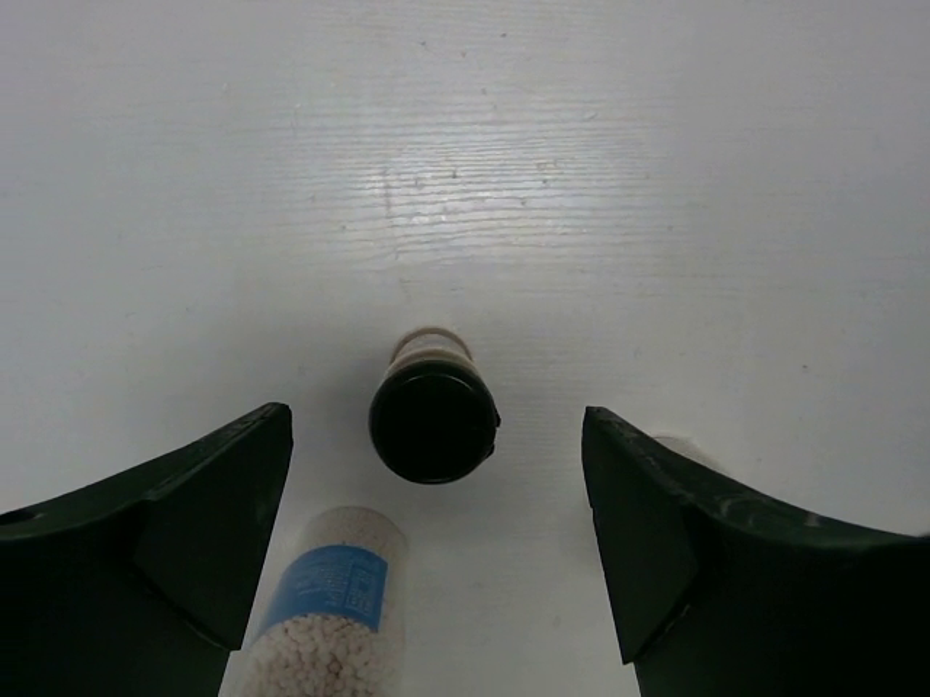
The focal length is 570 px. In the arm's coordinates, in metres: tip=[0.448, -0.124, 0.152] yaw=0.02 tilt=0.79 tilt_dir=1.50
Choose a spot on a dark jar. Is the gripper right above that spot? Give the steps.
Dark jar: at (433, 424)
Where the gripper would land: (429, 398)
Offset right in the image ≈ 0.001 m
Offset up in the image ≈ -0.008 m
Image right, in the arm's axes = (cos(yaw), sin(yaw)) = (cos(0.02), sin(0.02)) = (1.000, 0.020)
Image up, in the arm's axes = (-sin(yaw), cos(yaw)) = (-0.020, 1.000)
Move = offset right × image right + offset up × image up = 0.001 × (1.000, 0.020) + (-0.008) × (-0.020, 1.000) = (0.001, -0.008) m
Target = tip + move = (0.448, -0.124) + (0.001, -0.008) = (0.449, -0.132) m
Distance to move = √(0.001² + (-0.008)²) = 0.008 m
Lined up (within 0.02 m)? 0.008 < 0.02, so yes
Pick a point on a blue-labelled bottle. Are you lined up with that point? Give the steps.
Blue-labelled bottle: at (327, 612)
Where the gripper would land: (429, 398)
Offset right in the image ≈ -0.037 m
Offset up in the image ≈ -0.081 m
Image right, in the arm's axes = (cos(yaw), sin(yaw)) = (cos(0.02), sin(0.02)) = (1.000, 0.020)
Image up, in the arm's axes = (-sin(yaw), cos(yaw)) = (-0.020, 1.000)
Move = offset right × image right + offset up × image up = -0.037 × (1.000, 0.020) + (-0.081) × (-0.020, 1.000) = (-0.035, -0.082) m
Target = tip + move = (0.448, -0.124) + (-0.035, -0.082) = (0.413, -0.206) m
Distance to move = √((-0.035)² + (-0.082)²) = 0.089 m
Lined up (within 0.02 m)? 0.089 ≥ 0.02, so no
